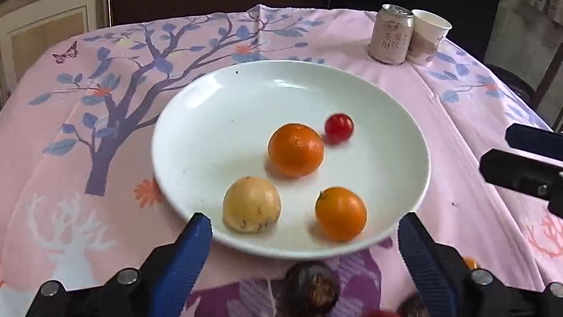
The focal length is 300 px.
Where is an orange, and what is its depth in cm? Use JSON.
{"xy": [296, 147], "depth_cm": 23.8}
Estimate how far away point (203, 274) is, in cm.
19.0
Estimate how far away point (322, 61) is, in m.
0.44
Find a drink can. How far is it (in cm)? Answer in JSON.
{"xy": [392, 32], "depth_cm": 43.1}
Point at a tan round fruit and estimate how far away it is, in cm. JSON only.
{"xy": [251, 201], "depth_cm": 19.2}
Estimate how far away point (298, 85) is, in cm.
35.9
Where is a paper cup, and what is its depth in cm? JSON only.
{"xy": [429, 30], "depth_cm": 43.1}
